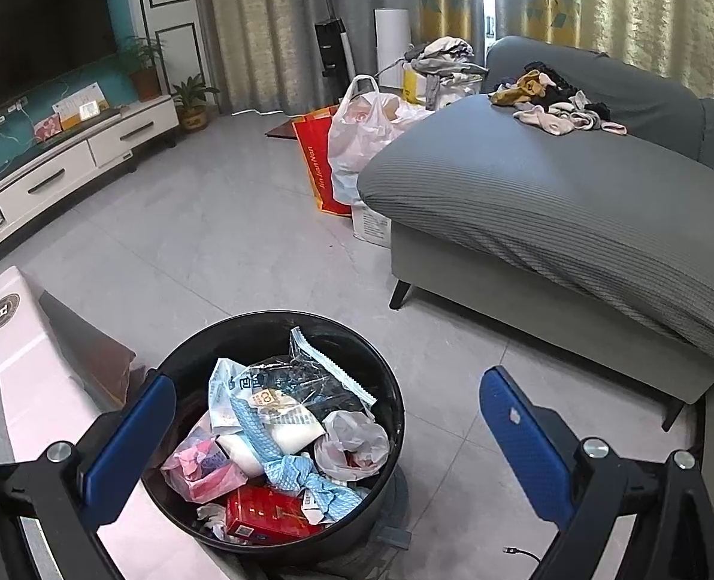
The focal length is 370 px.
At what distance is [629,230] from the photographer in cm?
44.2

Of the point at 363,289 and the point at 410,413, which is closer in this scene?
the point at 410,413

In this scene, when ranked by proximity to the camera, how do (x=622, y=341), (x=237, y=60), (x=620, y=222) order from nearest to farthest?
(x=620, y=222)
(x=622, y=341)
(x=237, y=60)

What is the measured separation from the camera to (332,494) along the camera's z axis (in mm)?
274

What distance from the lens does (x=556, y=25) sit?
1.080m

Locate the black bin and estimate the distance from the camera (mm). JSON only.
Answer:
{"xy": [276, 418], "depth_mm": 312}

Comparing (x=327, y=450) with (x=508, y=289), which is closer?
(x=327, y=450)

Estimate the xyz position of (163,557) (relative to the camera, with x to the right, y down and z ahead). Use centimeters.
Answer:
(-12.8, 19.0, 18.0)

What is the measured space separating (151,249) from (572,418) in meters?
1.353

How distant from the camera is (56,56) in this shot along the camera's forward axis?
120.0cm

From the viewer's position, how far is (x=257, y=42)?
194.3 centimetres

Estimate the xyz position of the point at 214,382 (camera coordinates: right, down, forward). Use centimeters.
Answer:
(-13.5, 9.0, 32.9)

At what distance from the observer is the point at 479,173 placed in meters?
0.565

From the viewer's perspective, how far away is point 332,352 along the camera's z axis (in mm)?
345

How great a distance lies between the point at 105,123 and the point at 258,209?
1146 mm

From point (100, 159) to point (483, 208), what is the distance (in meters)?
1.941

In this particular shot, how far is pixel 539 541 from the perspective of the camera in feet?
1.566

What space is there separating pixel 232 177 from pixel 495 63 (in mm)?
1189
